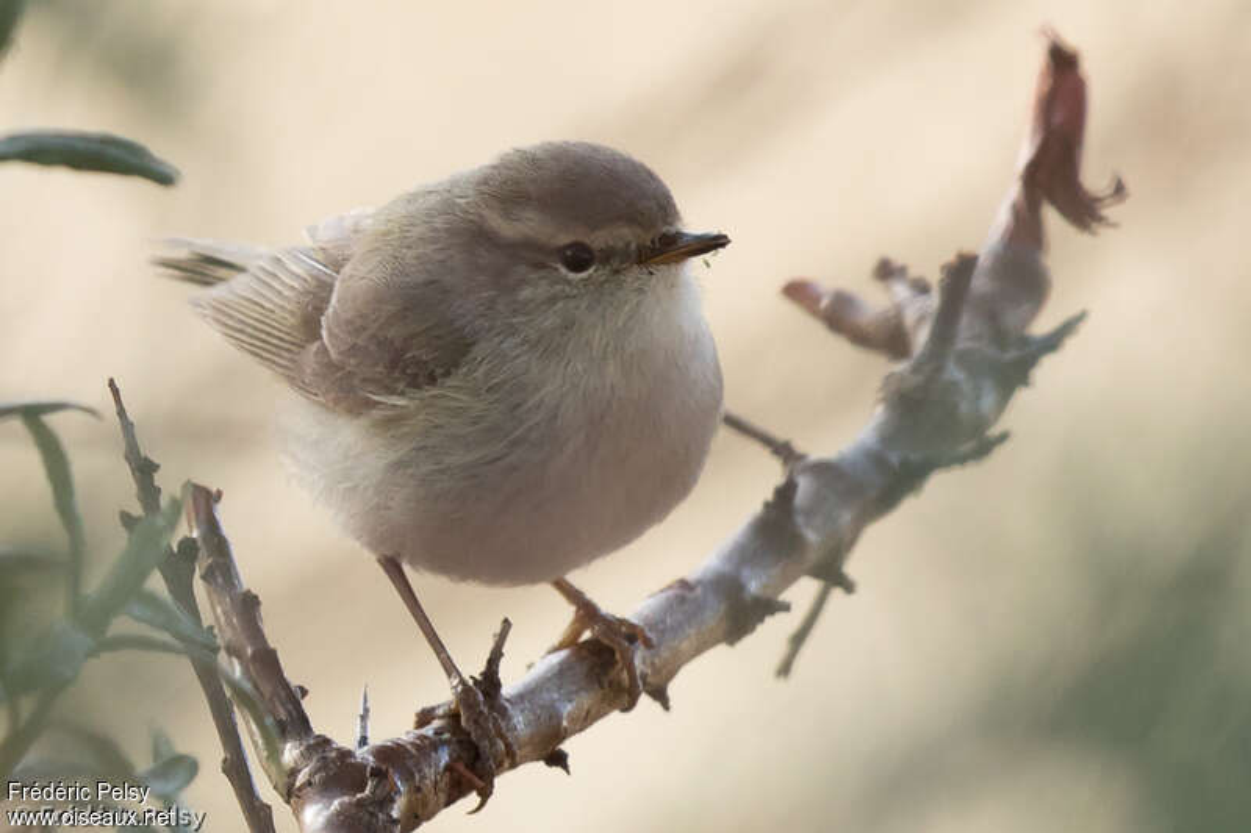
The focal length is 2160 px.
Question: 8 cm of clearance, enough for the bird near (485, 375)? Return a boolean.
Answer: true

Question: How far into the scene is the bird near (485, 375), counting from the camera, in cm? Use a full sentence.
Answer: From where the picture was taken, the bird near (485, 375) is about 23.9 cm away.

